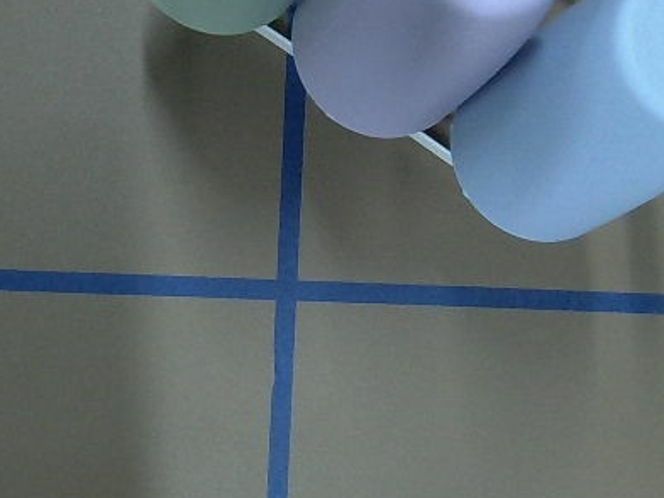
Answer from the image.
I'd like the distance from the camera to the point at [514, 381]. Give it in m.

Somewhere near 0.386 meters.

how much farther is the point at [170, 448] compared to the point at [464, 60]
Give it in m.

Close to 0.120 meters.

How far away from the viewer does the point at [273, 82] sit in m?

Around 0.377 meters.

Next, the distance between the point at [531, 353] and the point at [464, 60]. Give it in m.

~0.184 meters

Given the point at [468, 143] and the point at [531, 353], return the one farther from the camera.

I think the point at [531, 353].

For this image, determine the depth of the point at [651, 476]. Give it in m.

0.391 meters or so.

